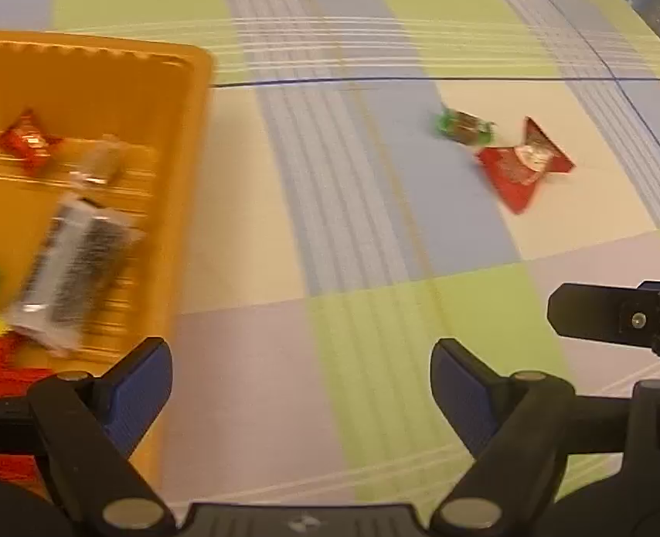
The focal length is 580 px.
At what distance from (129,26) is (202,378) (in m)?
0.289

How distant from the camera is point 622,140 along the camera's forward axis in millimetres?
462

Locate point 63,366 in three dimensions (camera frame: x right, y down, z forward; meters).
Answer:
(-0.132, 0.051, 0.264)

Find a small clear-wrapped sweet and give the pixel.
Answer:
(98, 165)

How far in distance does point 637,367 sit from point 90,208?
1.148ft

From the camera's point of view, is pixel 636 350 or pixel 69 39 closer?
pixel 69 39

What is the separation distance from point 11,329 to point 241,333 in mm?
119

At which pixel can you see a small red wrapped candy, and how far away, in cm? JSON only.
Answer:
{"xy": [29, 141], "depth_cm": 30.9}

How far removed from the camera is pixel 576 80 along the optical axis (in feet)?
1.623

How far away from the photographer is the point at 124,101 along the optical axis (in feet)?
1.068

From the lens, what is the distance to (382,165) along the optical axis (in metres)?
0.385

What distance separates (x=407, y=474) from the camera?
27.8cm

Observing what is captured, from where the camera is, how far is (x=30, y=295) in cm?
25.7

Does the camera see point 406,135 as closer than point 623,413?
No

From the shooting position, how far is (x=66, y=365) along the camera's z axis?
0.869 feet

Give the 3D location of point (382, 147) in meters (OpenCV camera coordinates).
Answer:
(0.037, -0.084, 0.394)

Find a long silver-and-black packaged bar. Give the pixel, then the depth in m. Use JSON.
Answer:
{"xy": [75, 272], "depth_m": 0.270}

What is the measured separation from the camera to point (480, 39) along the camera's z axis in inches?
19.32

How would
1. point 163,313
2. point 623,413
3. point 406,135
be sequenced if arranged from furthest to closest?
point 406,135 > point 163,313 > point 623,413

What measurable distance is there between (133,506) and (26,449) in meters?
0.039
